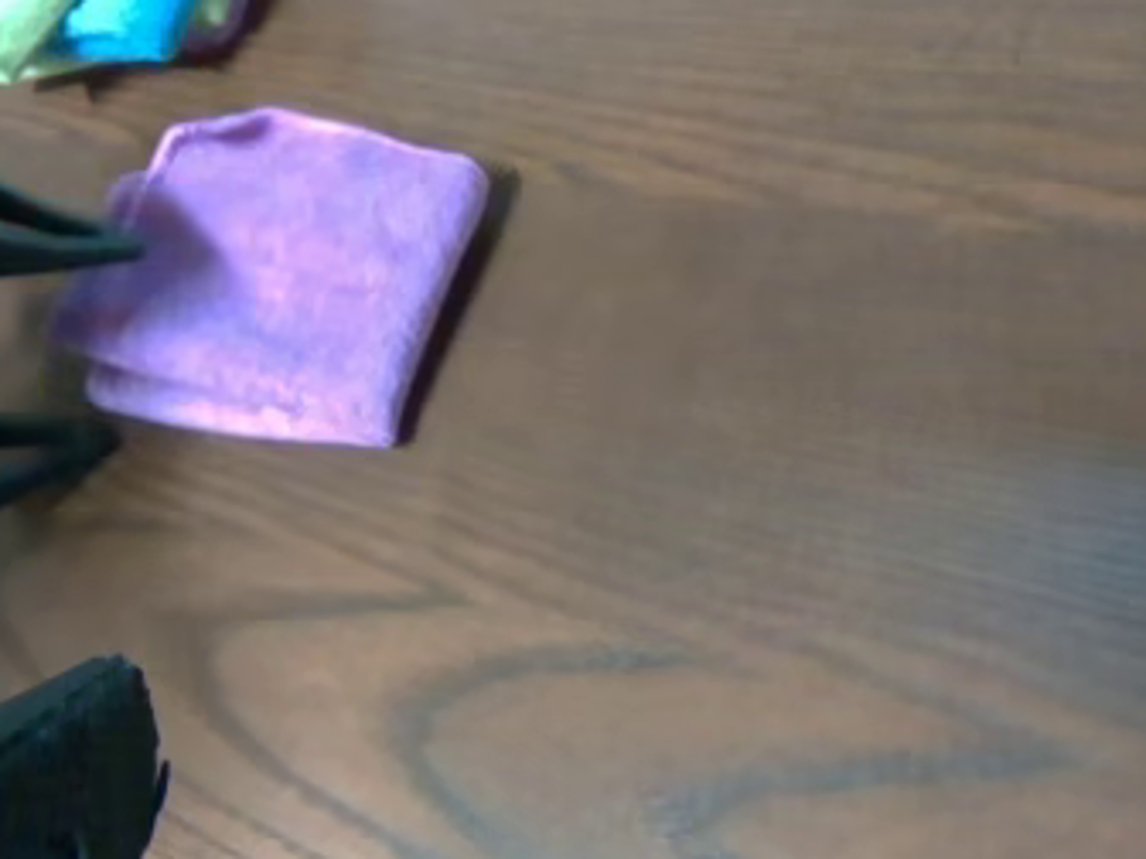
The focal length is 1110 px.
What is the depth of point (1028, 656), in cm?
31.8
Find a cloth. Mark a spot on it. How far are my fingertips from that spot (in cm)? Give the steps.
Where the fingertips would meet: pixel (679, 762), depth ≈ 9.5 cm
Cloth: pixel (301, 219), depth ≈ 43.8 cm
Forward = object depth - fingertip depth = 43.8 - 9.5 = 34.3 cm
Right of the fingertips ≈ -15.0 cm
Down from the fingertips ≈ -8.9 cm
Straight-line distance = sqrt(forward^2 + right^2 + down^2) = sqrt(34.3^2 + (-15.0)^2 + (-8.9)^2) = 38.5 cm
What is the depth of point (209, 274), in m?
0.44
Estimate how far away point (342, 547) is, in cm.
39.7
